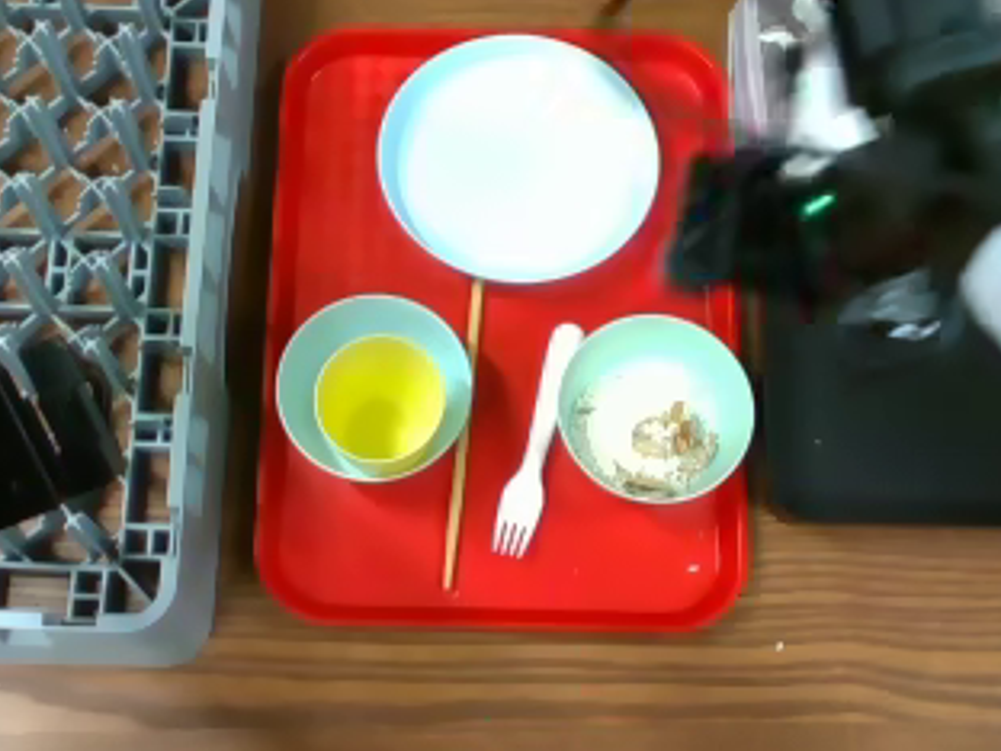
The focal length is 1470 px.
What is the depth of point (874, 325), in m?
0.679
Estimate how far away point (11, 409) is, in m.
0.600
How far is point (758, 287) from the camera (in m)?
0.650
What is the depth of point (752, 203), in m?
0.655
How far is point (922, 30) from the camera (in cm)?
54.5
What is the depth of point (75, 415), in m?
0.620
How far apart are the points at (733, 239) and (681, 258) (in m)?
0.030
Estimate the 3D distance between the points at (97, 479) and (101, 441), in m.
0.017
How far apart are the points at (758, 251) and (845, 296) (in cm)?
4.6
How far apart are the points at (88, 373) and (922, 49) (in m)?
0.380
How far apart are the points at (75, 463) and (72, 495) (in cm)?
1.4
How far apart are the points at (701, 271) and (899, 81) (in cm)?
15.3
